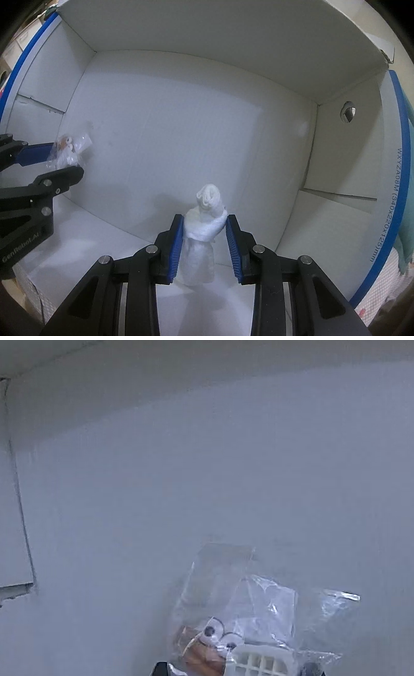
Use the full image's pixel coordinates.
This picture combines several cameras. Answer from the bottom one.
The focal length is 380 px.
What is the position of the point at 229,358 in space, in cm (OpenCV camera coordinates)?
(0.9, -6.9, 16.5)

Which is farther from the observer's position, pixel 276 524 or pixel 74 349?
pixel 74 349

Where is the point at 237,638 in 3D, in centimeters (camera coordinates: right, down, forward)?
(0.9, 3.9, 10.9)

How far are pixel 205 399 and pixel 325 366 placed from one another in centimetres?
5.6

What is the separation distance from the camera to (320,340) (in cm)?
16.3

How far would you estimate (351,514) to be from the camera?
152 millimetres

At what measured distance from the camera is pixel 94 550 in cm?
16.1

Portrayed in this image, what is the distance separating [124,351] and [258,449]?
81 millimetres

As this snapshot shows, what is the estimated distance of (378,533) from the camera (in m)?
0.150

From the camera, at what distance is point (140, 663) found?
15.2cm

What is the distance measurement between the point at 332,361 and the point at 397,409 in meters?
0.036

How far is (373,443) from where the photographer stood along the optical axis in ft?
0.508

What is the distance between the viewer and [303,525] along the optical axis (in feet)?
0.502

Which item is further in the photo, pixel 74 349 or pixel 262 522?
pixel 74 349

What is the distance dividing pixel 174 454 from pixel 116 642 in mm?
84

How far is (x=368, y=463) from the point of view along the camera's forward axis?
15.4 centimetres
